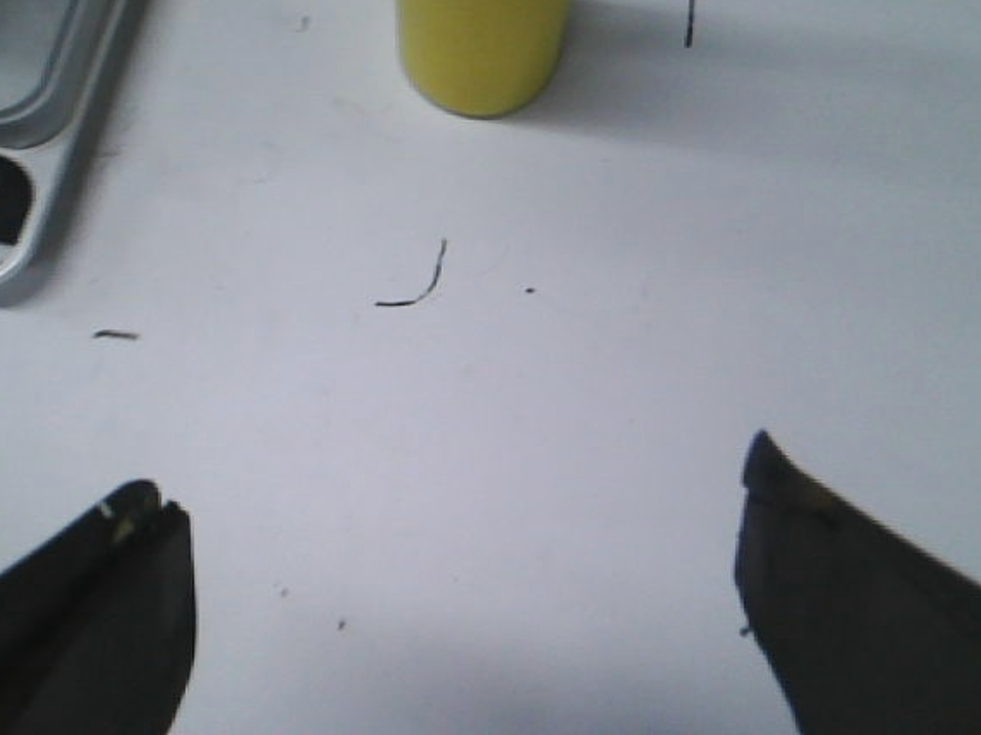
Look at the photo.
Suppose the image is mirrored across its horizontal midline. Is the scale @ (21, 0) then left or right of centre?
left
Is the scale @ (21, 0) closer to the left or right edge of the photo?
left
